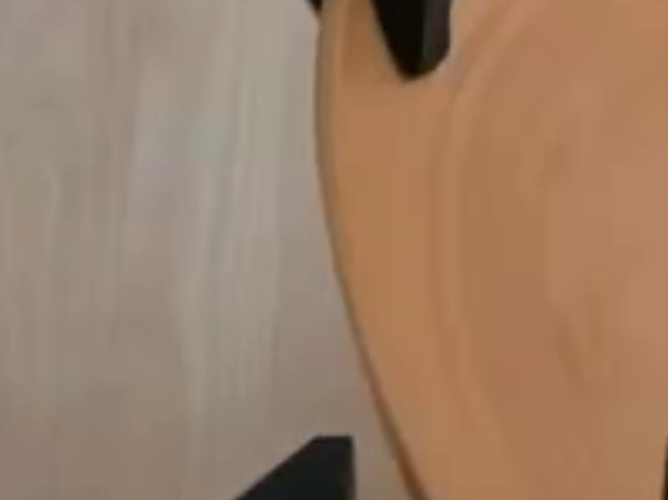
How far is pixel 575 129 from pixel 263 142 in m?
0.200

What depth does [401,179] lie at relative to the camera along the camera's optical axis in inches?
5.02

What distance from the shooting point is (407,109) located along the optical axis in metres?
0.136

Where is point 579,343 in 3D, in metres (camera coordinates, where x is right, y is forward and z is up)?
(0.030, 0.132, -0.012)

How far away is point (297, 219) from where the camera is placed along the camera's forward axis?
33.1 centimetres

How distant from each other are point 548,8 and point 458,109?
25 millimetres

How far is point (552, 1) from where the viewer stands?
6.03 inches

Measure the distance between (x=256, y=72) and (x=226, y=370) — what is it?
0.335 ft

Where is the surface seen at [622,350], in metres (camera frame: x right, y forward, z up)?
(0.037, 0.135, -0.013)

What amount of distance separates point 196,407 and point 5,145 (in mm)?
92

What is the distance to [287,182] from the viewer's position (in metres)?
0.336

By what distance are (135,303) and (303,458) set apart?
21.2cm

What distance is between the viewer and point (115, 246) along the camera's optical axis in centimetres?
30.9

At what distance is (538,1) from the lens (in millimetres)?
152

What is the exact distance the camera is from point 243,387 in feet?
0.990

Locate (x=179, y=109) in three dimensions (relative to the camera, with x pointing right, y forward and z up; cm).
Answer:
(-4.6, 33.6, 4.3)

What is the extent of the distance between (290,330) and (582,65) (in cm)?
17.5

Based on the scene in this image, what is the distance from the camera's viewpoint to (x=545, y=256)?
0.448ft
